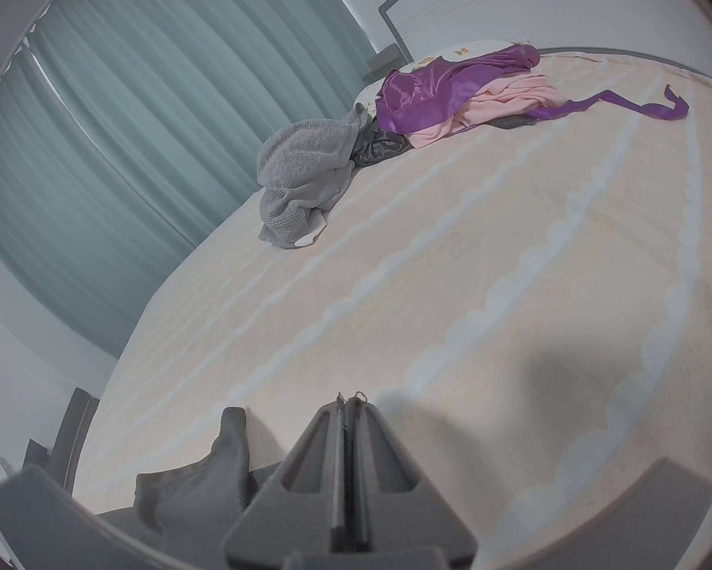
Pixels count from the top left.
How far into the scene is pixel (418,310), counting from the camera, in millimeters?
132
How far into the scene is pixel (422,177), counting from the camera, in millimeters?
234
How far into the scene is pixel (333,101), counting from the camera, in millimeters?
1179
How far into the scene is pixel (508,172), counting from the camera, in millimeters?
165
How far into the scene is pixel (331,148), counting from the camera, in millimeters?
318
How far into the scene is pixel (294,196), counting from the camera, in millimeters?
259
